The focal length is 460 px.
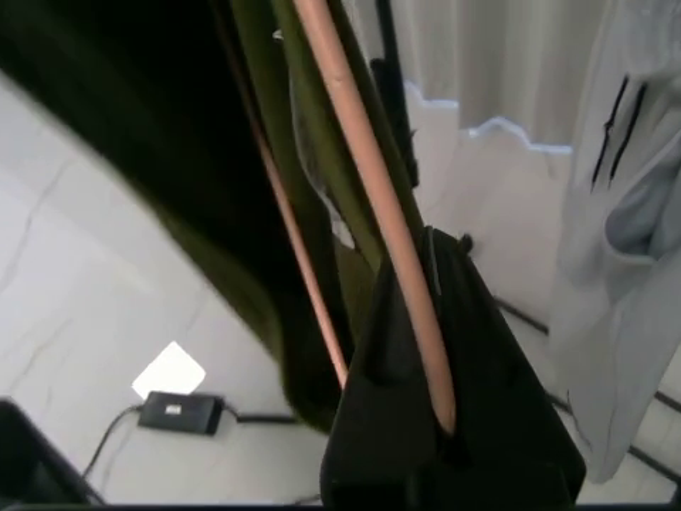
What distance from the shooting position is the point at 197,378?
51.22 inches

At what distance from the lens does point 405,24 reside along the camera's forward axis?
1.418m

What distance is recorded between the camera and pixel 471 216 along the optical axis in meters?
1.365

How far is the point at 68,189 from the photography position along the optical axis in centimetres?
184.1

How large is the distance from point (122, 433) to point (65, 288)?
57.6 cm

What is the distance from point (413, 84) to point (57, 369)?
1471 mm

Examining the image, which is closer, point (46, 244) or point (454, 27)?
point (454, 27)

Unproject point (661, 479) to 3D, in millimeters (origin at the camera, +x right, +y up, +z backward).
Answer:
(685, -478, -903)

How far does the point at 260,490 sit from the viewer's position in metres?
1.108

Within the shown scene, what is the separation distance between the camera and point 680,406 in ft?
3.139

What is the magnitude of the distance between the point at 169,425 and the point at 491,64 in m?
1.348

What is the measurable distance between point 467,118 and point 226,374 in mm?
1093

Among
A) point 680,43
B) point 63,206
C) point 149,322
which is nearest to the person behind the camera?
point 680,43

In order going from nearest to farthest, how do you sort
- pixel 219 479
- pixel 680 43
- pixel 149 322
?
1. pixel 680 43
2. pixel 219 479
3. pixel 149 322

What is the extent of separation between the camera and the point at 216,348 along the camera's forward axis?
4.380 feet

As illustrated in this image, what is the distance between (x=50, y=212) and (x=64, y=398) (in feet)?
2.530

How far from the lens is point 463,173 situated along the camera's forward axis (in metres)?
1.455

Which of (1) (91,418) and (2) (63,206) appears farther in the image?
(2) (63,206)

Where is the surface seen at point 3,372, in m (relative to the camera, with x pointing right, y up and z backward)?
(-1.009, -0.353, -1.460)

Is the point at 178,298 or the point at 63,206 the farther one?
the point at 63,206

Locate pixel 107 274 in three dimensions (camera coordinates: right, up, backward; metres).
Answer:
(-0.760, -0.062, -1.570)

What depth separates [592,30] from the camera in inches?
39.73

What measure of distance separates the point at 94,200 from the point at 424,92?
128.2cm
